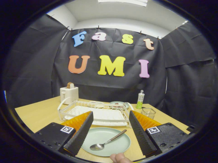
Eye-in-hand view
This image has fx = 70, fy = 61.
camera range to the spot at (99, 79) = 93 cm
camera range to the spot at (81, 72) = 92 cm
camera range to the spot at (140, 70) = 94 cm
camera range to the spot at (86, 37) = 94 cm
